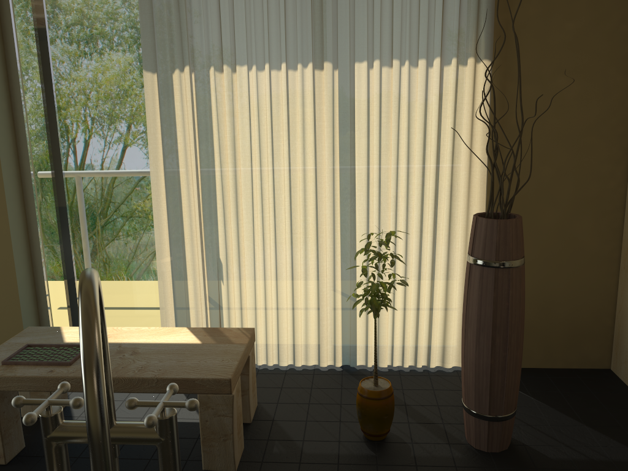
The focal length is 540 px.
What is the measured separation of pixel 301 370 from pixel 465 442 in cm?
101

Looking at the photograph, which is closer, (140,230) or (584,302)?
(584,302)

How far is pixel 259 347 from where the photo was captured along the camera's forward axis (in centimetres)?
301

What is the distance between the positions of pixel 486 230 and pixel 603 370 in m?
1.45

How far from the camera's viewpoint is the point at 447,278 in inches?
113

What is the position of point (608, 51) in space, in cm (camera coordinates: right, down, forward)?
(142, -85, 262)

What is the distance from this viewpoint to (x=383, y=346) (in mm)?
2952

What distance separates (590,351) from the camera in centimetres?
293

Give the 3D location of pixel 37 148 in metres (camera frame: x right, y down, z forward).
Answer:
(-1.57, -0.45, 3.10)

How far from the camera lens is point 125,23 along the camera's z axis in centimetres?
293

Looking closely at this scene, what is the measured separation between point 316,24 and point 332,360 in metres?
1.77

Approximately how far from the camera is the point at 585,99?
268 cm

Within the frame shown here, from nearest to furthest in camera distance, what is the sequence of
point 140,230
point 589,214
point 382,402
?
point 382,402 < point 589,214 < point 140,230

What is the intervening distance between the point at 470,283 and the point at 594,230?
106 cm

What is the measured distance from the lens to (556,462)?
2.16 metres

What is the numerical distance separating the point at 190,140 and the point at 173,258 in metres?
0.65

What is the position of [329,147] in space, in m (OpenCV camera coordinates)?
(0.08, -0.41, 2.78)

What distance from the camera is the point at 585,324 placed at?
290cm

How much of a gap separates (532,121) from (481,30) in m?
0.52

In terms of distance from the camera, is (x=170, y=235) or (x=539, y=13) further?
(x=170, y=235)

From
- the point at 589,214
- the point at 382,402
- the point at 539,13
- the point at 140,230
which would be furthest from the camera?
the point at 140,230

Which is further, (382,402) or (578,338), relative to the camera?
(578,338)

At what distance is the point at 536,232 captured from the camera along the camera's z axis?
2.82m
